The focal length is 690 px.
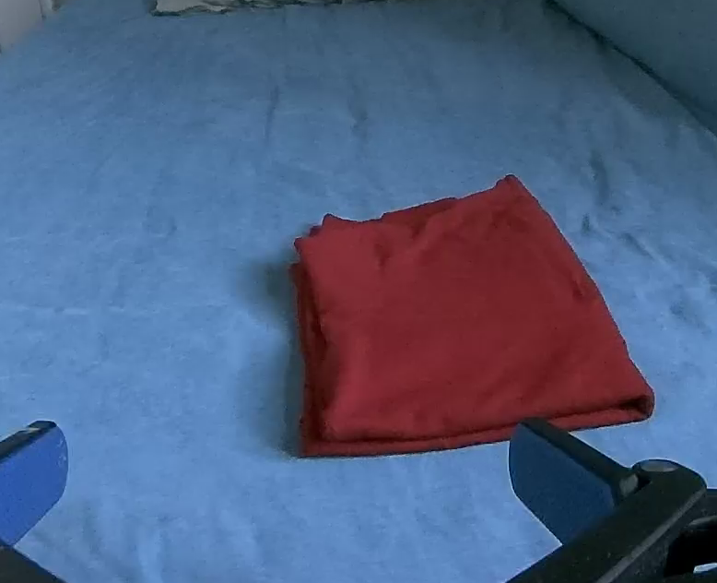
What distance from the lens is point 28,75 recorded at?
1.038 m

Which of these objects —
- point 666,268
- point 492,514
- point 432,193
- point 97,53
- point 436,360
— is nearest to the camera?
point 492,514

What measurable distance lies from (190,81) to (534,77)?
511 mm

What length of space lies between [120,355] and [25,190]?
0.341m

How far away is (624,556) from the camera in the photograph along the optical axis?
77 mm

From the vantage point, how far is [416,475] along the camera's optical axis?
0.388 metres

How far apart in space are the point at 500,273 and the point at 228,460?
266 mm

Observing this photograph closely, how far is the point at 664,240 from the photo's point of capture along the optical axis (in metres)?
0.592

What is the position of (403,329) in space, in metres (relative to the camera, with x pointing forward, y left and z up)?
(0.484, -0.032, -0.027)

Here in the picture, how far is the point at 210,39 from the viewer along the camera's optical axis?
1163 millimetres

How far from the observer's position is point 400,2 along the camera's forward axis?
4.460 feet

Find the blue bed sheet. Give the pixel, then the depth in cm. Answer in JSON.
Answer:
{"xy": [74, 220], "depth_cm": 63.8}

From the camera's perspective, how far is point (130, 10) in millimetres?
1381

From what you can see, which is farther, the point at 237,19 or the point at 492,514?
the point at 237,19

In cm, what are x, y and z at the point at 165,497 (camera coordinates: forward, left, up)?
(37.3, 10.9, -11.9)

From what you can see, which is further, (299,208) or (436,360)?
(299,208)

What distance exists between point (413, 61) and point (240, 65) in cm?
27.1

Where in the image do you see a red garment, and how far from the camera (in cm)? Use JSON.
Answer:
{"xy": [456, 317], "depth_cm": 49.6}

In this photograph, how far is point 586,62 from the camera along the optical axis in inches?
40.41
